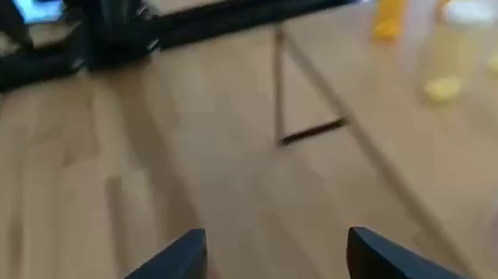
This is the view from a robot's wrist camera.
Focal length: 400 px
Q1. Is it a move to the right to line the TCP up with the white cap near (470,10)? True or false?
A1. true

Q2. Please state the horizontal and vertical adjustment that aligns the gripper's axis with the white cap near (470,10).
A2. right by 117 millimeters, up by 66 millimeters

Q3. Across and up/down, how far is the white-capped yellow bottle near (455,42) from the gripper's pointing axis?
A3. right by 113 millimeters, up by 49 millimeters

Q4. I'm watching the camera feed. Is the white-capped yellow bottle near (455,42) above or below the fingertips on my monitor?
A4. above

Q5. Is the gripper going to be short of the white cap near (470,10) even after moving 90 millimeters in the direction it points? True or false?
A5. true

